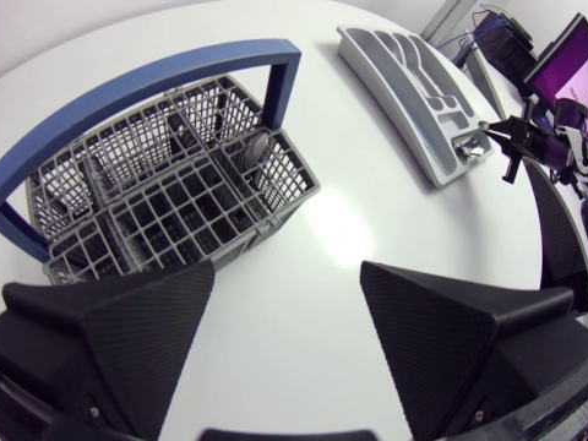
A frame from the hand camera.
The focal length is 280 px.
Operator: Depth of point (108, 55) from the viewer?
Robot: 0.335 metres
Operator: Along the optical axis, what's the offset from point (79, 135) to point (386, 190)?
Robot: 0.310 metres
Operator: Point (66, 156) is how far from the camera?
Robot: 0.170 metres
